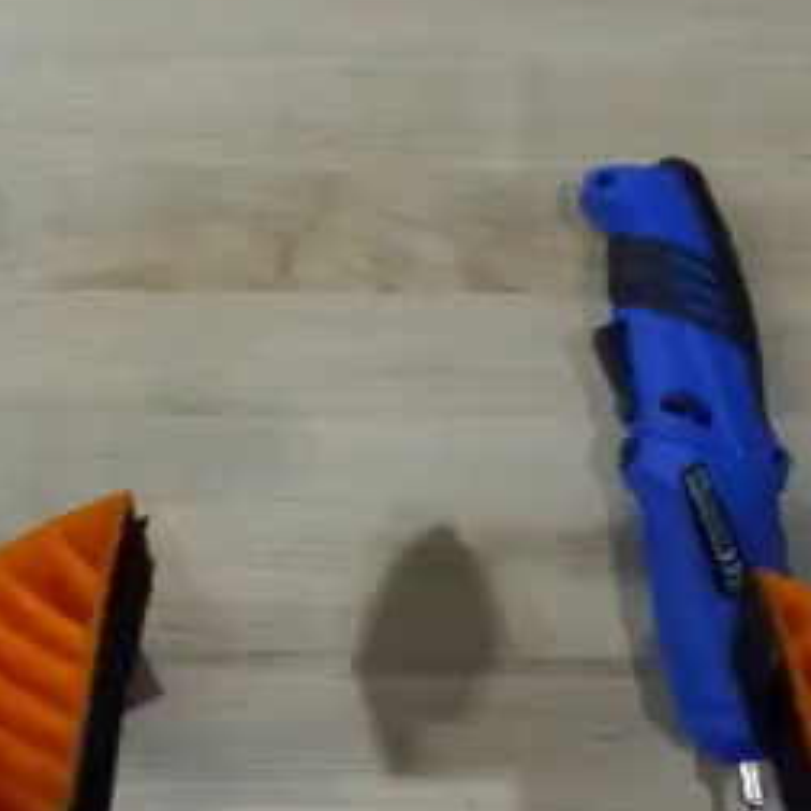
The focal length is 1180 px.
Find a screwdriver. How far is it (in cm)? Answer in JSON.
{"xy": [687, 442], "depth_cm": 38.1}
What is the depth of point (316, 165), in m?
0.437
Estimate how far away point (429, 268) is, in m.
0.431
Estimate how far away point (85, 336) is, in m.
0.433
